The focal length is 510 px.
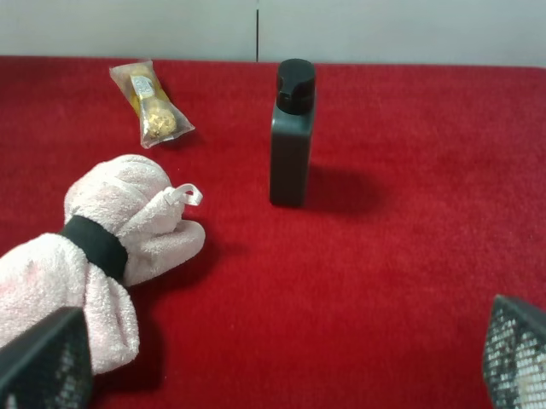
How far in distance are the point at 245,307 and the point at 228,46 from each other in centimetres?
34.7

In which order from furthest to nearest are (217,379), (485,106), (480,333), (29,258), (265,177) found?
(485,106) → (265,177) → (480,333) → (217,379) → (29,258)

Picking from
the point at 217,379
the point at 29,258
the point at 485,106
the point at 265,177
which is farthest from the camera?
the point at 485,106

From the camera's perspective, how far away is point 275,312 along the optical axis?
0.414m

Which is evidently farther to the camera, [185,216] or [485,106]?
[485,106]

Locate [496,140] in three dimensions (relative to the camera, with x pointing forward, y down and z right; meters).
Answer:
(0.559, -0.073, 0.242)

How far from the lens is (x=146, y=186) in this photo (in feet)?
1.316

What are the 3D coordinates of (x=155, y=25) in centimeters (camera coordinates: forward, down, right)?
(60.2, -21.3, -13.4)

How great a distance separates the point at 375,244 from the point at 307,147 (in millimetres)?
110

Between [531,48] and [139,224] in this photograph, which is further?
[531,48]

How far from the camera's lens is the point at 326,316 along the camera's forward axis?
413 mm

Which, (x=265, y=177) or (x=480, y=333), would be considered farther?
(x=265, y=177)

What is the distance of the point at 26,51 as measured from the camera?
629 millimetres

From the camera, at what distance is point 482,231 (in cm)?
47.6

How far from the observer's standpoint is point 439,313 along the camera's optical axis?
418 mm

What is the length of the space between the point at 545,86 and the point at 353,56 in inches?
9.16

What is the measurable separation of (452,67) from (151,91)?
372 millimetres

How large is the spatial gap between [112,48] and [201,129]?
17.3 cm

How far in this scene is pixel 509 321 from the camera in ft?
0.346

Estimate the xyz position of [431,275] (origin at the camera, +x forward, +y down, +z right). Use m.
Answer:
(0.442, 0.058, 0.137)

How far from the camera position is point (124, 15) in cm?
59.4

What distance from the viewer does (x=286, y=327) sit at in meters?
0.405

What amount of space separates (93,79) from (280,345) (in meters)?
0.397
